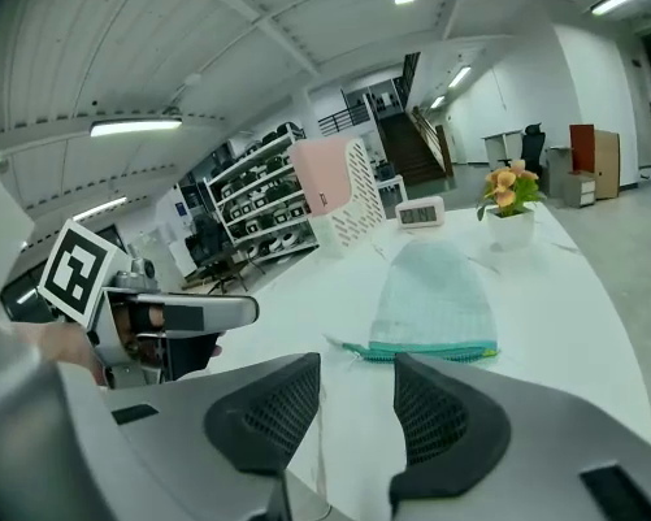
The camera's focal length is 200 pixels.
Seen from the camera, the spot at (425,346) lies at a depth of 17.4 cm.
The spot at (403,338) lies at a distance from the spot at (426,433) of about 13.5 cm.
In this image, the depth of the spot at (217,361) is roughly 31.7 cm.
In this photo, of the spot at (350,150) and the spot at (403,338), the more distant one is the spot at (350,150).
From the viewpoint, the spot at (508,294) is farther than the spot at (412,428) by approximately 11.0 cm.
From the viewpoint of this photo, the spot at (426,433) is 6.5 cm away.
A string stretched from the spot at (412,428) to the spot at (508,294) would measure 22.5 cm.
